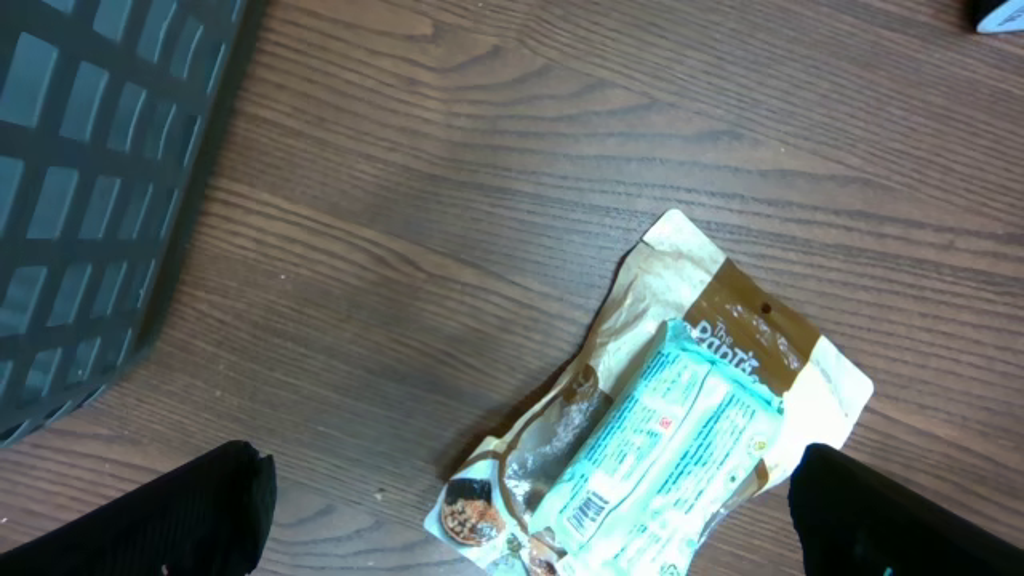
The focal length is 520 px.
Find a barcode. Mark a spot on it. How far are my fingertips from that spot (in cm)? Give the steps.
Where the fingertips would meet: at (509, 473), depth ≈ 9.5 cm
Barcode: at (588, 512), depth ≈ 25.5 cm
Ahead = object depth − fingertip depth = 25.5 − 9.5 = 16.0 cm
Right of the fingertips ≈ 3.7 cm
Down from the fingertips ≈ 7.6 cm
Total distance = √(ahead² + right² + down²) = √(16.0² + 3.7² + 7.6²) = 18.1 cm
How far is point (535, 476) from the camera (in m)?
0.270
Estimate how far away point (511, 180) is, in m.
0.296
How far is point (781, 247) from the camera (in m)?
0.301
